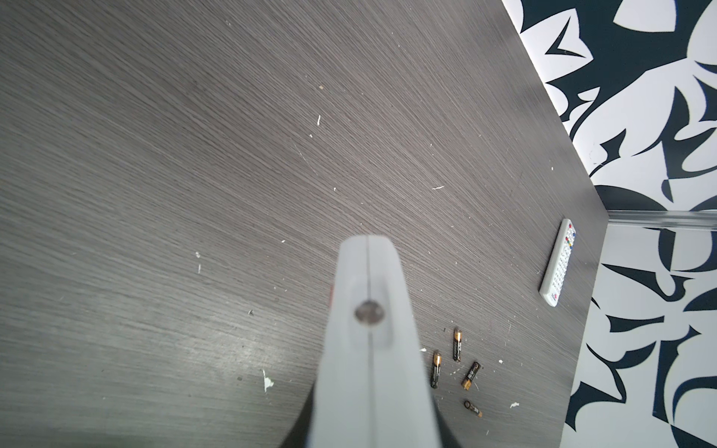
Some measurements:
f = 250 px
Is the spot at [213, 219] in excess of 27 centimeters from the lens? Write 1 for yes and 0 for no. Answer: 0
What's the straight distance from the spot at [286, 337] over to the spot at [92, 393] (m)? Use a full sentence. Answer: The real-world distance between the spot at [286, 337] and the spot at [92, 393] is approximately 0.134 meters.
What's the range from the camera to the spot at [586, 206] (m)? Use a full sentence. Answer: The spot at [586, 206] is at a depth of 0.661 meters.
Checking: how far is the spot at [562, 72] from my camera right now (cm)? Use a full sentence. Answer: Along the camera's viewing axis, the spot at [562, 72] is 51.2 centimeters out.
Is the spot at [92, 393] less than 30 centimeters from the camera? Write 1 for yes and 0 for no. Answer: 1
